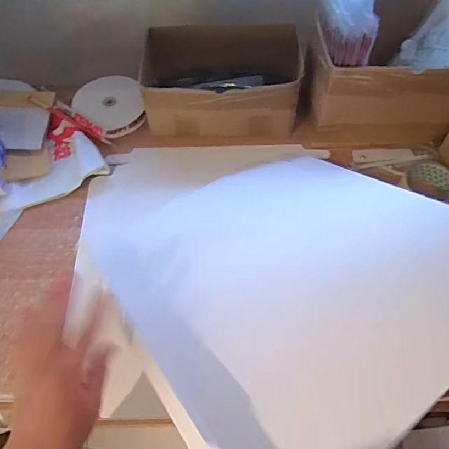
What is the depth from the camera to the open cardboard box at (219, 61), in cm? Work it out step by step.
Edge pixels: (139, 79), (299, 79)
Physical span across the line of sight: about 29.2 cm
Span in the image = 299 - 139 = 160 px
Focal length: about 390 px
Depth = focal length * physical span / span in the image = 390 * 29.2 / 160 = 71.2 cm
